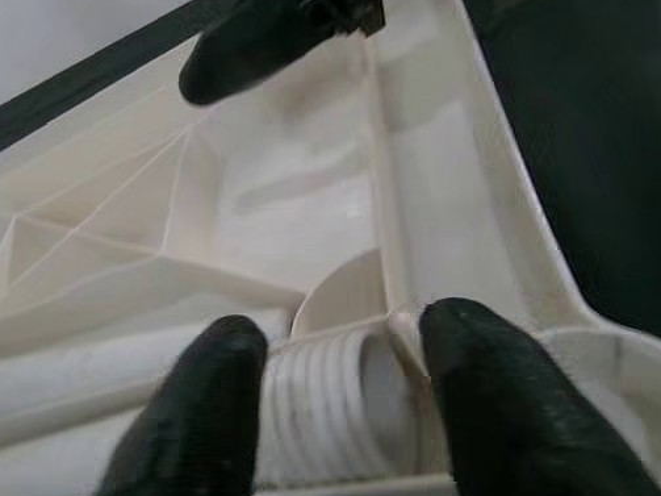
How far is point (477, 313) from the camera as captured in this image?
3.36 inches

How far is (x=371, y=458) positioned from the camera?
10.4 cm

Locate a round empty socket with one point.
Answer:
(635, 395)

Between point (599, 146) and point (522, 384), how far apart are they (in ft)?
0.608

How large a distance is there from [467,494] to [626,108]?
0.705 ft

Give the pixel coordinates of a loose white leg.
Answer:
[42,395]

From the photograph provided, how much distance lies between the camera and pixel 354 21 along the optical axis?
0.190 m

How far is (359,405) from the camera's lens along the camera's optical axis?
0.103 m

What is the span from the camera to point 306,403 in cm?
10.6

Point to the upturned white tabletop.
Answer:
(134,238)

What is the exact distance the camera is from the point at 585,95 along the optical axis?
0.245m

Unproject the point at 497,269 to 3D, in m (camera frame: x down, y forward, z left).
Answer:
(0.006, 0.159, -0.049)

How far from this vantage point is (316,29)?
18.9cm

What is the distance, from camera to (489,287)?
15.5 cm

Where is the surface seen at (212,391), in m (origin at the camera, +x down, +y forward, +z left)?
(0.020, 0.072, 0.016)
